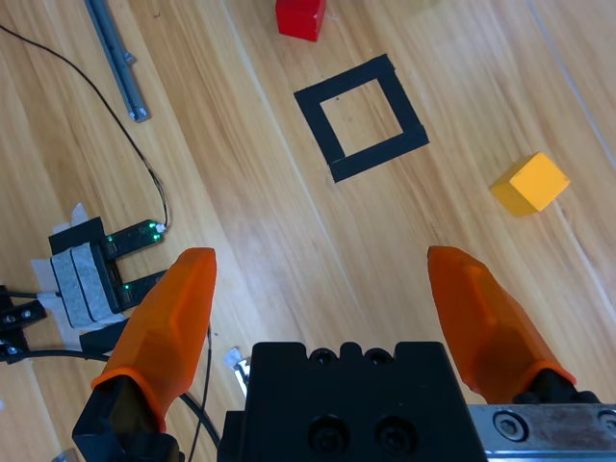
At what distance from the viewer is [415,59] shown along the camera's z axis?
0.380 meters

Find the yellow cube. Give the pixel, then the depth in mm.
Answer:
(528,184), 327 mm

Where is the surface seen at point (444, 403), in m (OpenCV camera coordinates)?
(0.025, 0.030, 0.069)

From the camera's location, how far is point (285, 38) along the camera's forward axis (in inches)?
15.18

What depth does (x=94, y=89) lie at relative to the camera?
1.267ft

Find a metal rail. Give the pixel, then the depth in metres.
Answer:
[116, 58], 0.374 metres

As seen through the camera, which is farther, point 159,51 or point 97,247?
point 159,51

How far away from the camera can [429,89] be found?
37.7 cm

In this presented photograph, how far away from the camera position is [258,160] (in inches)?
14.81

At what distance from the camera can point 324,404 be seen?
69 millimetres

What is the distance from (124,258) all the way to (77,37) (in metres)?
0.239

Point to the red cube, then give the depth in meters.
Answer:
(300, 15), 0.349 meters

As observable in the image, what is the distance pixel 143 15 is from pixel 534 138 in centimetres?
41.9

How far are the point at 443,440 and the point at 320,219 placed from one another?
31.1 cm

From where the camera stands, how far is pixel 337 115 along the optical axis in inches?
14.86

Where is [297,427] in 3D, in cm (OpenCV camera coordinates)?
(-0.2, 3.3, 6.6)

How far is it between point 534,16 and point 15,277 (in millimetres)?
587

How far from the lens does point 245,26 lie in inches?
15.26

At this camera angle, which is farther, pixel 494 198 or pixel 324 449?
pixel 494 198

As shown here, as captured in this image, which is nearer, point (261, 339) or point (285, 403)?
point (285, 403)
